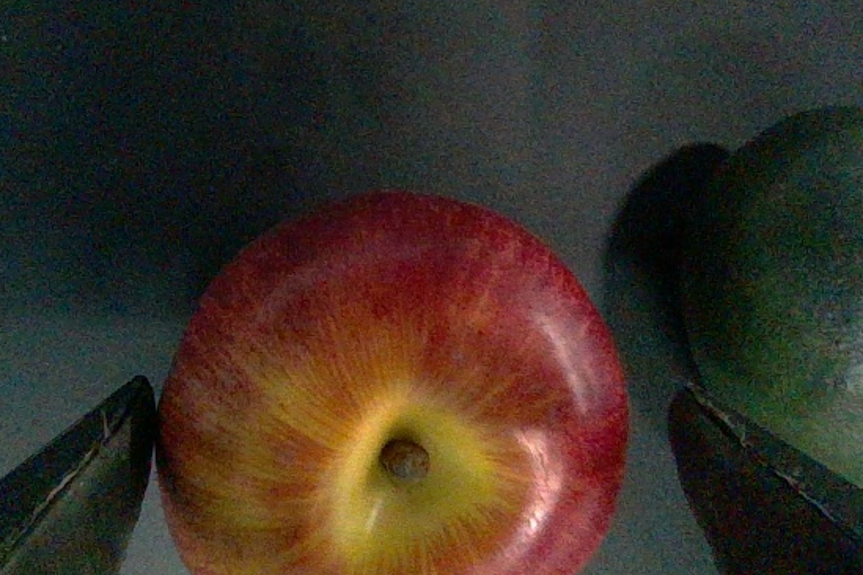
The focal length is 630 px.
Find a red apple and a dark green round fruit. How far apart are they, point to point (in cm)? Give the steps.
Red apple: pixel (392, 415), depth ≈ 8.8 cm
Dark green round fruit: pixel (777, 274), depth ≈ 12.2 cm
Gap across the image ≈ 8.0 cm
Depth gap = 12.2 - 8.8 = 3.4 cm
Total distance = √(gap across the image² + depth gap²) = √(8.0² + 3.4²) = 8.7 cm
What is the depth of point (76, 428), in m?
0.083
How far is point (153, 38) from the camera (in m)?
0.146
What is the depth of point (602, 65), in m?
0.161
